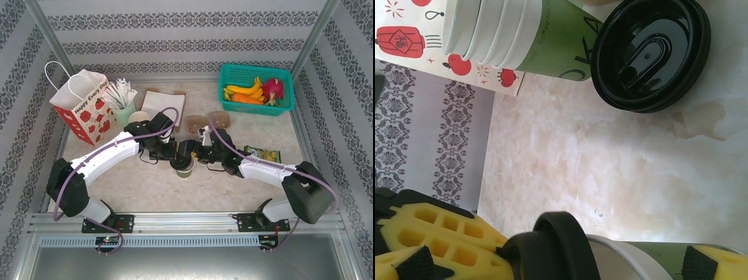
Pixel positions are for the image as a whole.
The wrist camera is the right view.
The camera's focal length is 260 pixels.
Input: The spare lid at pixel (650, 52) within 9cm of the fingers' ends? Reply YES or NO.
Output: NO
